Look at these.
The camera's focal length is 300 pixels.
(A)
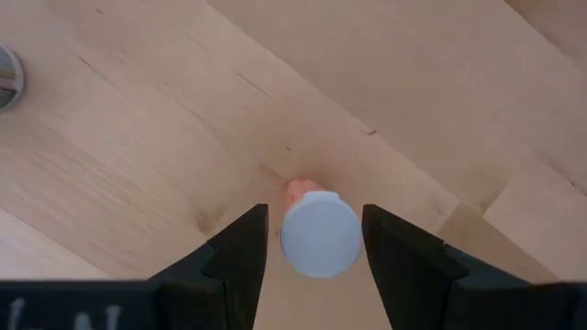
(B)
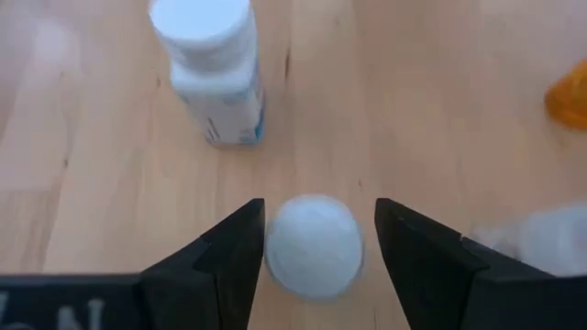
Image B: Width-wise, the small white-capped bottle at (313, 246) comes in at 1.2 inches.
